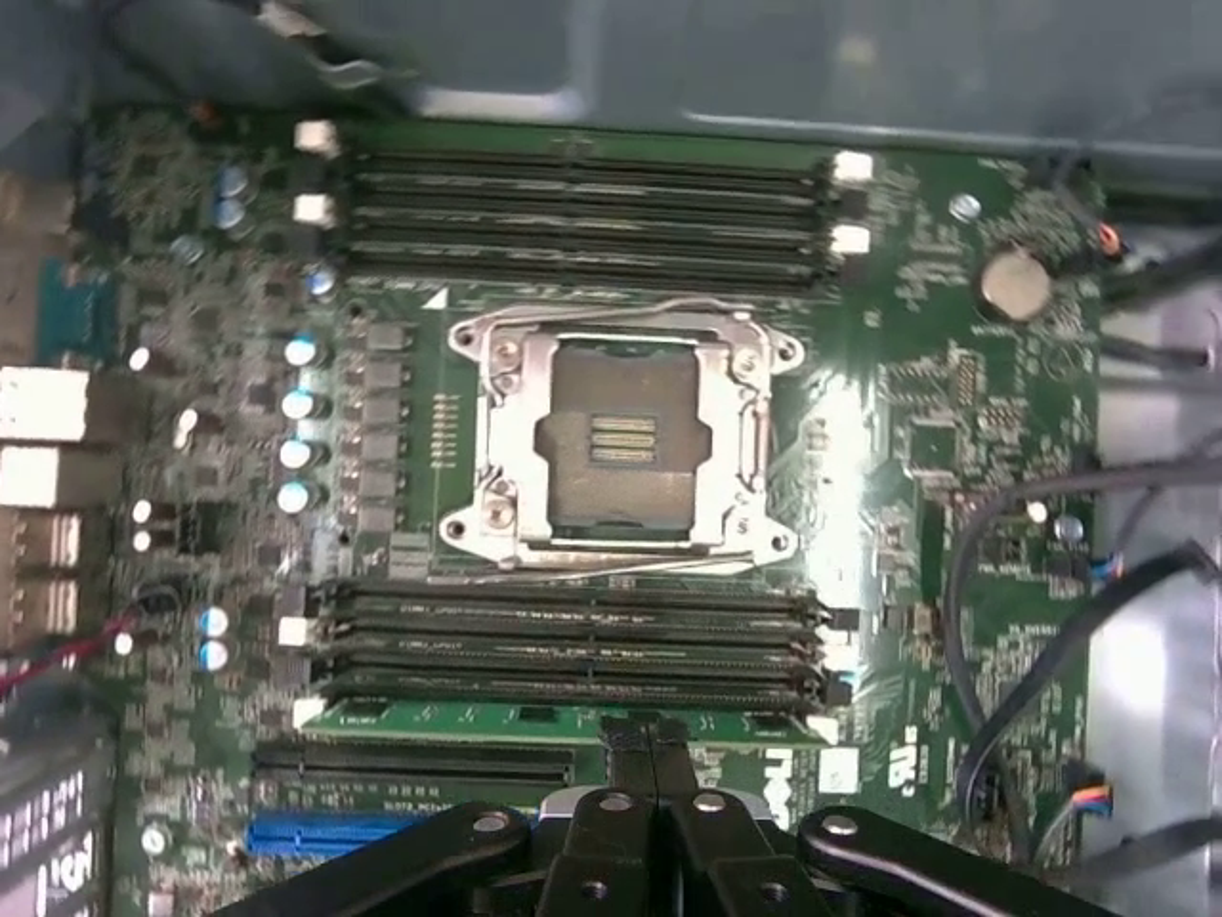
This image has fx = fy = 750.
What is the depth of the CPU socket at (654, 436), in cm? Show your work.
True size: about 8.4 cm
Edges: (478, 429), (768, 441)
Apparent size = sqrt((768 - 478)^2 + (441 - 429)^2) = 290 px
Distance = focal length * true size / apparent size = 750 * 8.4 / 290 = 21.7 cm
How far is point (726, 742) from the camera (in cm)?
20.0
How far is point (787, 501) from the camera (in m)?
0.22
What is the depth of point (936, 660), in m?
0.22
